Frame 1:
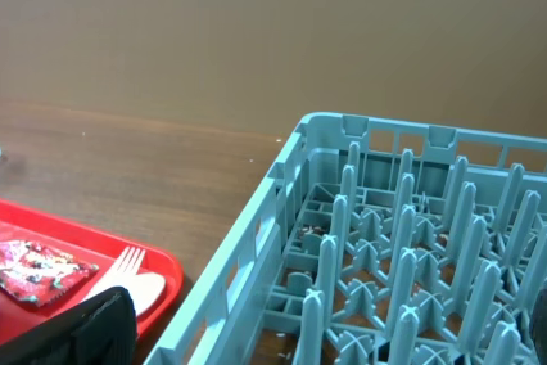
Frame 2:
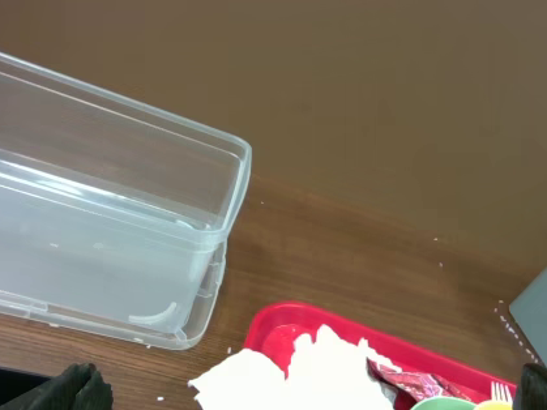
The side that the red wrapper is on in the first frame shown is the left.
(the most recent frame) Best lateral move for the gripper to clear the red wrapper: left.
